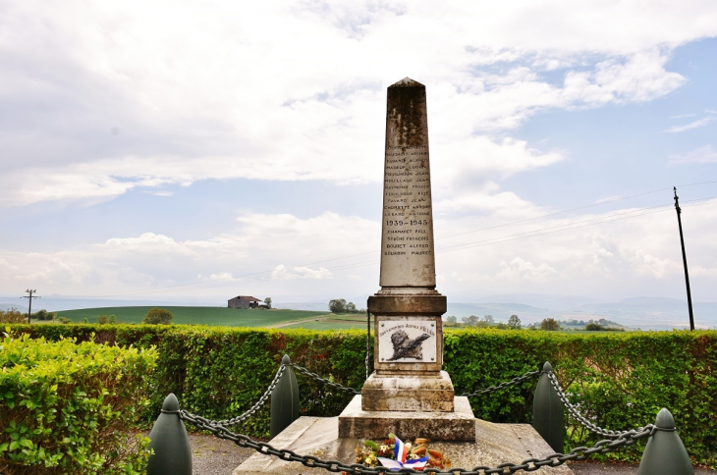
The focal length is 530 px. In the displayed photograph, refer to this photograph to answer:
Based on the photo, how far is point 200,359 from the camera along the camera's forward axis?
9375 mm

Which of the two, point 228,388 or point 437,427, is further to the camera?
point 228,388

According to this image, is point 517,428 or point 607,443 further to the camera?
point 517,428

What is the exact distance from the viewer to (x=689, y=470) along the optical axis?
376cm

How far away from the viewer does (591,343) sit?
7895mm

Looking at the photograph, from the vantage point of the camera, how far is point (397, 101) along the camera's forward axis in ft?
23.4

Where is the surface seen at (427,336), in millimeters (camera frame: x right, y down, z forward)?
(860, 1226, 6590)

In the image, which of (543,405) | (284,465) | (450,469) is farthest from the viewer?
(543,405)

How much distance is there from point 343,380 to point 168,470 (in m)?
4.60

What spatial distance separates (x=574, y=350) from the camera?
7.94 metres

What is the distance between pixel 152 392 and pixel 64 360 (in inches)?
254

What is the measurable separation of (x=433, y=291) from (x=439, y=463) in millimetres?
2179

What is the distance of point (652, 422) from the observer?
749 centimetres

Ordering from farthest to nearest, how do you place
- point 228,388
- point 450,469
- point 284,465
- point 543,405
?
point 228,388
point 543,405
point 284,465
point 450,469

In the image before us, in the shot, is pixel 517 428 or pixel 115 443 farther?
pixel 517 428

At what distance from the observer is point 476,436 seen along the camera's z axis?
6.16 m

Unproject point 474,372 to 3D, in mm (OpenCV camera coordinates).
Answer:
(1756, 2038, 8008)

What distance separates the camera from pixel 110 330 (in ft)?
35.8

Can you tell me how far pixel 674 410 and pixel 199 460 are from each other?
268 inches

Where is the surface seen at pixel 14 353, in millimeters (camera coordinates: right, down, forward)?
(-2678, 905, 4129)

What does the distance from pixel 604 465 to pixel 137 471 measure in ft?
20.9

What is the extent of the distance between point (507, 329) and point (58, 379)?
7092 millimetres

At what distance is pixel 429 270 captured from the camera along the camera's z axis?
6.72m
